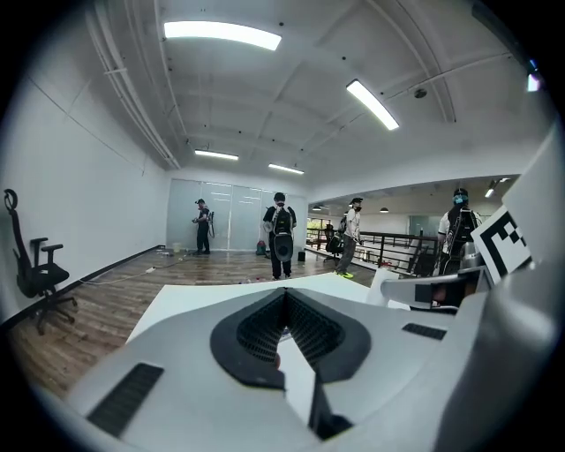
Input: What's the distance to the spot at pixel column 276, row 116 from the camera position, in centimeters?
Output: About 271.5 cm
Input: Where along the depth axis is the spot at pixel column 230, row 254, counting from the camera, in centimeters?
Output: About 376.2 cm
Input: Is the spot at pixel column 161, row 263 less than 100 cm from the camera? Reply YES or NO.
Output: NO
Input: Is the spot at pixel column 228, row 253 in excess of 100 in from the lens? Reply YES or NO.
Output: YES
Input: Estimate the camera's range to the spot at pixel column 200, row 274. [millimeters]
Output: About 2118 mm
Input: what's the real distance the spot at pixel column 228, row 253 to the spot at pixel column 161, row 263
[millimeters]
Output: About 1855 mm
